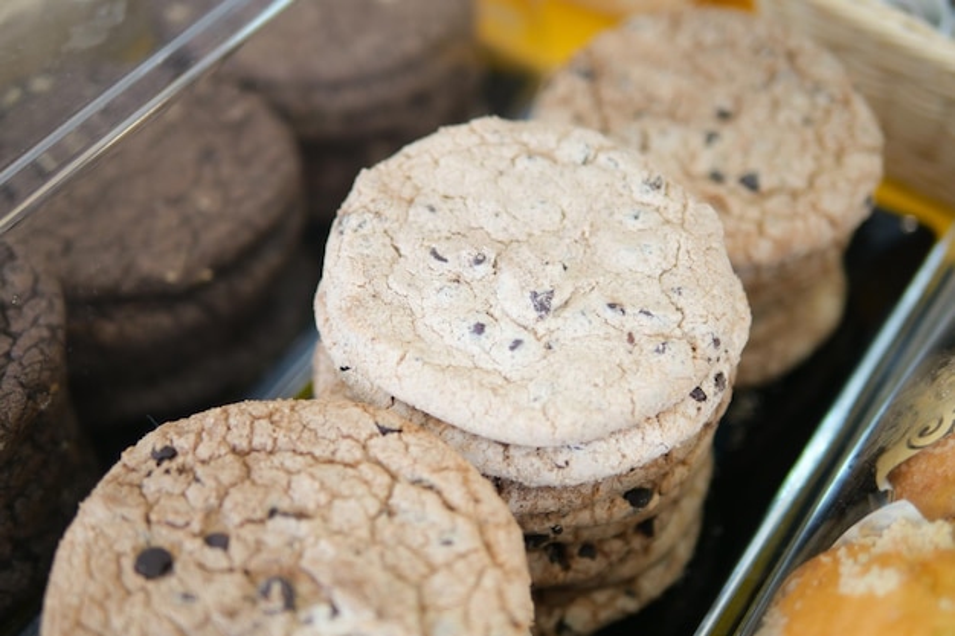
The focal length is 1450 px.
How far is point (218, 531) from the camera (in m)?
0.269
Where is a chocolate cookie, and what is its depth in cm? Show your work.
Location: (739, 145)
Opposite edges: (632, 20), (839, 316)
Span in the image = √((839 - 632)² + (316 - 20)²) = 361 px
Actual span ≈ 9.0 cm
Depth = focal length · actual span / span in the image = 1450 · 9.0 / 361 = 36.1 cm
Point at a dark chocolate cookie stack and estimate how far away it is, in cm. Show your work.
Location: (179, 261)
Opposite edges: (115, 438), (240, 90)
Span in the image = √((240 - 115)² + (438 - 90)²) = 370 px
Actual span ≈ 9.4 cm
Depth = focal length · actual span / span in the image = 1450 · 9.4 / 370 = 36.8 cm
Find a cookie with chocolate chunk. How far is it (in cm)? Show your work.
Location: (539, 319)
Opposite edges: (374, 168), (699, 497)
Span in the image = √((699 - 374)² + (497 - 168)²) = 462 px
Actual span ≈ 9.4 cm
Depth = focal length · actual span / span in the image = 1450 · 9.4 / 462 = 29.5 cm
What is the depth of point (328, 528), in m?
0.268
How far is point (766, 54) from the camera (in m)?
0.375
